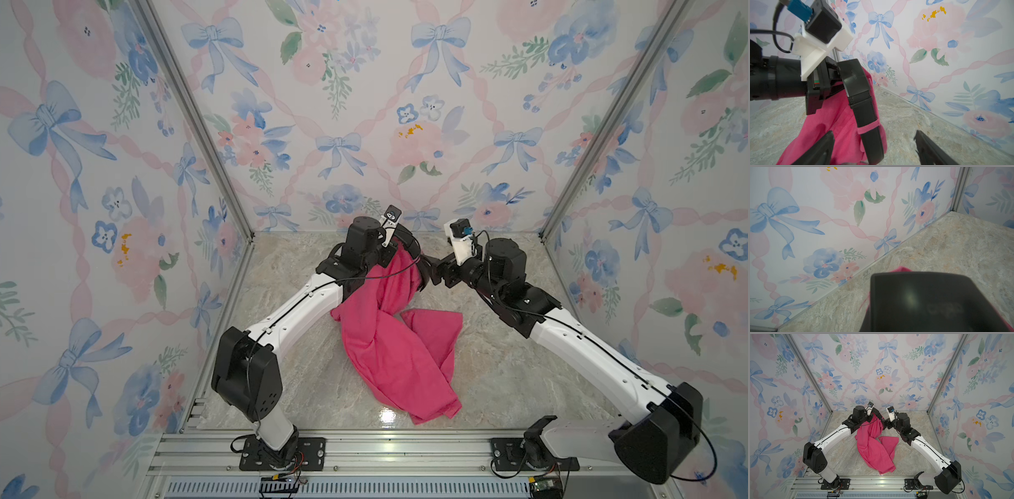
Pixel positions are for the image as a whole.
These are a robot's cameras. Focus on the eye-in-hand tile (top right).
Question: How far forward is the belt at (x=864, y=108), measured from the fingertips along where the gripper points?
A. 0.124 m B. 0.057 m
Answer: B

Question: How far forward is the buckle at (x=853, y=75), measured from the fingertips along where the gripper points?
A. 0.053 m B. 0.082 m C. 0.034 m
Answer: B

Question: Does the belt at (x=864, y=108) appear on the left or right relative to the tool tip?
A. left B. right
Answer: A

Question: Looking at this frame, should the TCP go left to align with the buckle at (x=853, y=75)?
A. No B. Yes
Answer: B

